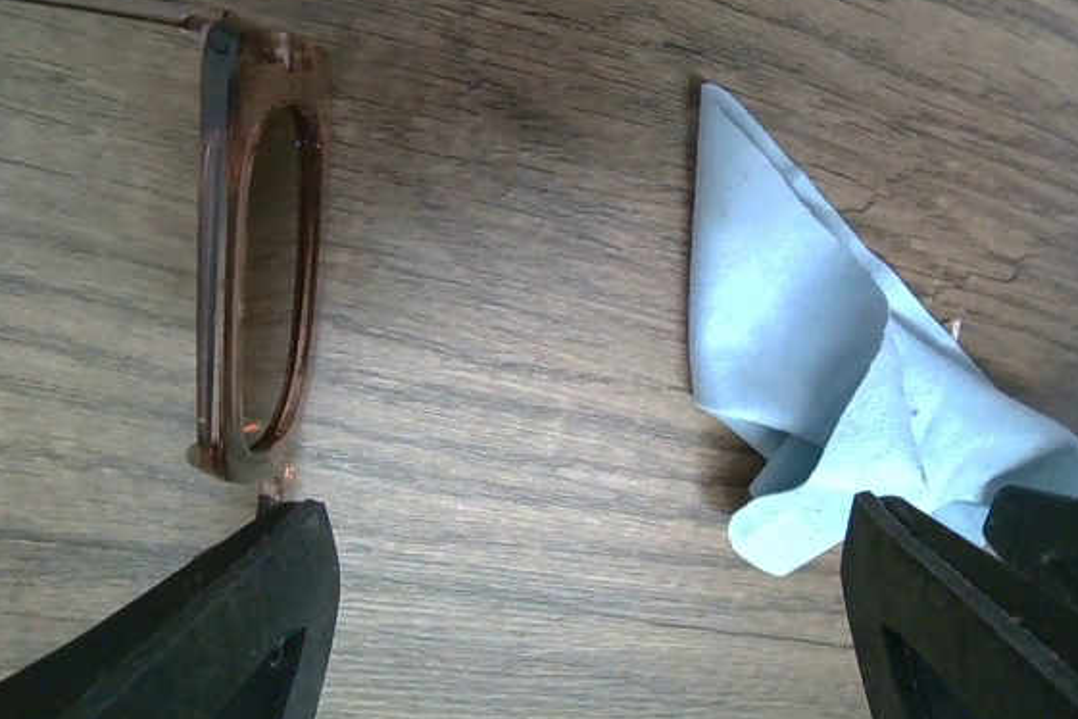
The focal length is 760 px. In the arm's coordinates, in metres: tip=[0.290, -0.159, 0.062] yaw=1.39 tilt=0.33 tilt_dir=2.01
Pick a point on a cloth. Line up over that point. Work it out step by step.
Cloth: at (823, 364)
Spot straight below the gripper: (513, 380)
Offset right in the image ≈ 0.058 m
Offset up in the image ≈ 0.003 m
Image right, in the arm's axes = (cos(yaw), sin(yaw)) = (cos(1.39), sin(1.39)) = (0.180, 0.984)
Image up, in the arm's axes = (-sin(yaw), cos(yaw)) = (-0.984, 0.180)
Move = offset right * image right + offset up * image up = 0.058 * (0.180, 0.984) + 0.003 * (-0.984, 0.180) = (0.007, 0.058) m
New position = tip + move = (0.290, -0.159) + (0.007, 0.058) = (0.297, -0.101) m
Length of the move = sqrt(0.007^2 + 0.058^2) = 0.058 m
Already lined up (within 0.02 m)? 0.058 >= 0.02, so no
